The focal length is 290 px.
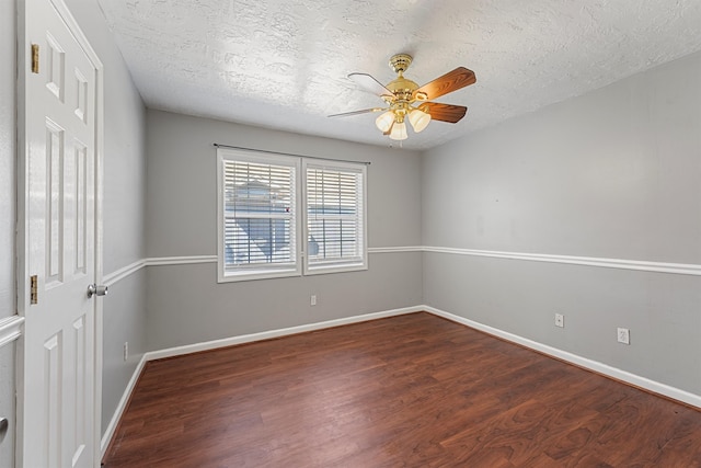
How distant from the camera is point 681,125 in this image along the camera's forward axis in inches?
82.6

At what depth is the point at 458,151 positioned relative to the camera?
3.91 m

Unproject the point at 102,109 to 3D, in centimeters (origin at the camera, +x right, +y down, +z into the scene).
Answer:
(-127, -64, 149)

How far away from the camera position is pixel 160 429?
1837 millimetres

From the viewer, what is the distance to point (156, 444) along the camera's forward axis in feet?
5.59

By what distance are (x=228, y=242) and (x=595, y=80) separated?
3.73 metres

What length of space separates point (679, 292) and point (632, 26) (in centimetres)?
184

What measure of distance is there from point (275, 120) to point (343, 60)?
130 centimetres

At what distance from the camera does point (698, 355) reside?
80.2 inches

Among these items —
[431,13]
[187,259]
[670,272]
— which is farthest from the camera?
[187,259]

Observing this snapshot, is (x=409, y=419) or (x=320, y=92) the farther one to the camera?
(x=320, y=92)

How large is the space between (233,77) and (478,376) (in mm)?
3170

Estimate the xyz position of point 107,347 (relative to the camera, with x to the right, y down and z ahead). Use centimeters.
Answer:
(-141, 66, 169)

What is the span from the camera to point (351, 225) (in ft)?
13.3

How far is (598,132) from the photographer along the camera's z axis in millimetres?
2551

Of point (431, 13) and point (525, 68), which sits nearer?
point (431, 13)

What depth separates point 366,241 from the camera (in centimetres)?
406

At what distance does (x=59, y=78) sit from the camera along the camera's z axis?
1.10 meters

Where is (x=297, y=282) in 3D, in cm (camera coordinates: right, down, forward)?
(-65, 59, 356)

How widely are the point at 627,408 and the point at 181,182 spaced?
13.6 feet

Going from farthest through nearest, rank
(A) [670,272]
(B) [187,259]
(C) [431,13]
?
(B) [187,259]
(A) [670,272]
(C) [431,13]

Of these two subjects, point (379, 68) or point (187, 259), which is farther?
point (187, 259)

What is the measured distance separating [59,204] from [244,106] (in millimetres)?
2069
